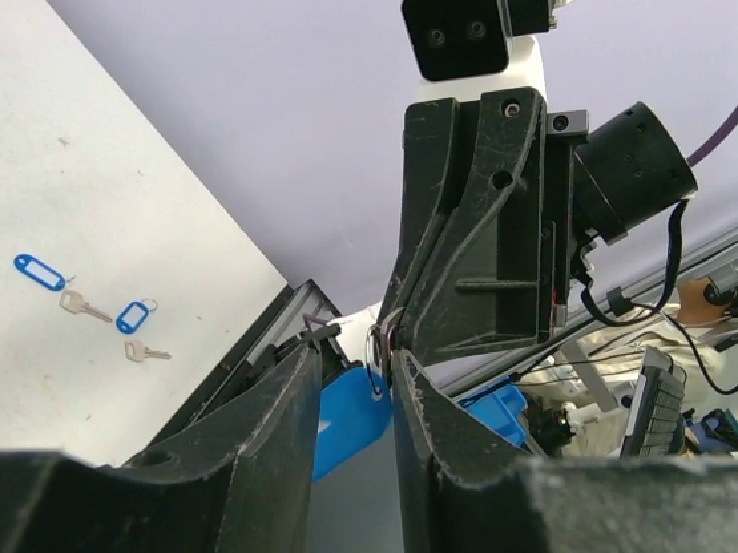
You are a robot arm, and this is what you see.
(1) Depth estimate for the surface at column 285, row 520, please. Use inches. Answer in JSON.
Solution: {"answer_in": 3.8}
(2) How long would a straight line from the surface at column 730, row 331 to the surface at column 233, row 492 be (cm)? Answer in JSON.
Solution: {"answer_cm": 67.6}
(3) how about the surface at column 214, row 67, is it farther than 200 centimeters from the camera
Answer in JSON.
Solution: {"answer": false}
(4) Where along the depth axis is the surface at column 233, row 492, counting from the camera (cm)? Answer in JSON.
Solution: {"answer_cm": 6.2}
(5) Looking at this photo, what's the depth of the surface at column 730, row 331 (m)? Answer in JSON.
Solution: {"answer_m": 0.584}
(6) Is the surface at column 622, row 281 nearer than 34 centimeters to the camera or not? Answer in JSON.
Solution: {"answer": false}
